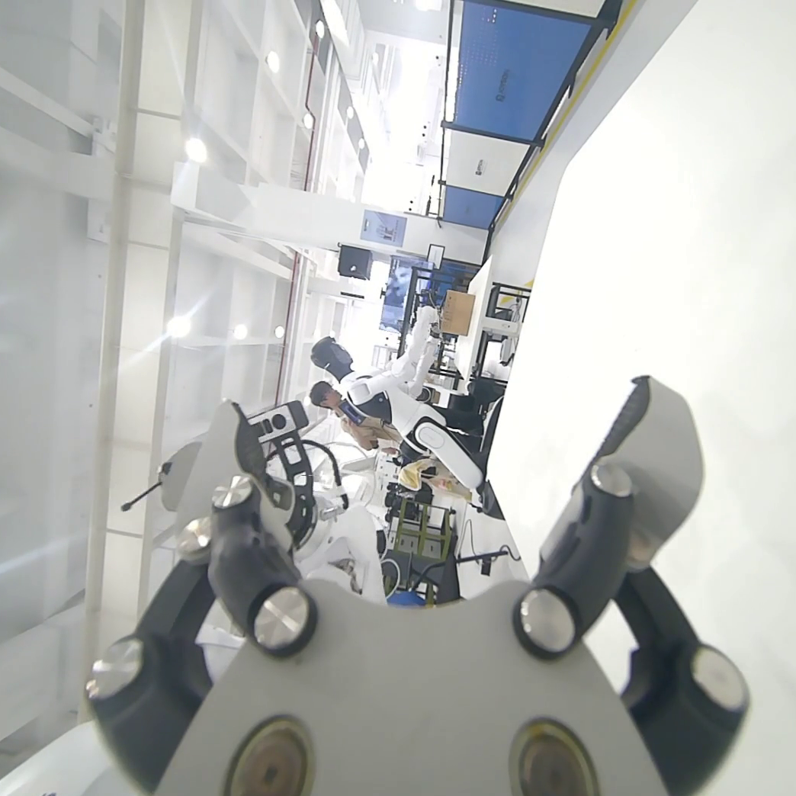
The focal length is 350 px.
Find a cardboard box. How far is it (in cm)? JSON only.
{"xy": [457, 311], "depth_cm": 189.8}
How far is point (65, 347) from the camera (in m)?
2.62
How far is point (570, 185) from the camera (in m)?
0.55
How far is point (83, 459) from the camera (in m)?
2.92
